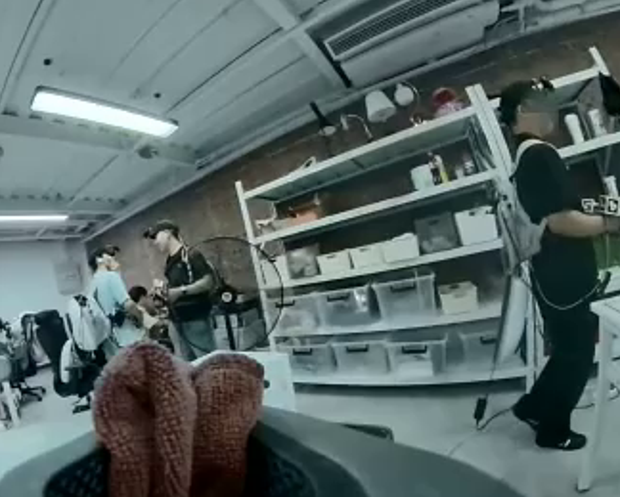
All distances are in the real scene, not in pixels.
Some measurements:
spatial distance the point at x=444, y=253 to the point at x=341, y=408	1.33 metres
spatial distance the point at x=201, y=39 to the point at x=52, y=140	1.52 metres
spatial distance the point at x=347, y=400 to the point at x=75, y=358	2.33 metres
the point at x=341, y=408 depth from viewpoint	2.15 metres
